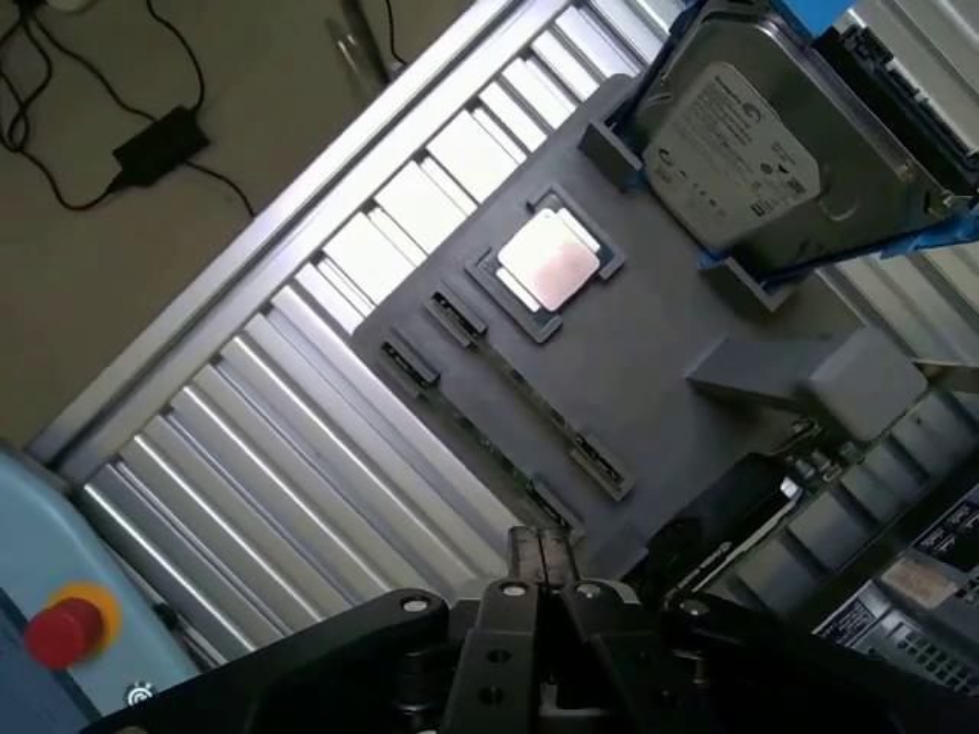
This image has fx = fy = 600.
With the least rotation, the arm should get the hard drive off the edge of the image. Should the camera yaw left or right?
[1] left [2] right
[1] left
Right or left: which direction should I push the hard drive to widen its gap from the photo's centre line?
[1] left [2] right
[2] right
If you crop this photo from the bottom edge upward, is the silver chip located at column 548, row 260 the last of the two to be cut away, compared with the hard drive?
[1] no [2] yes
[1] no
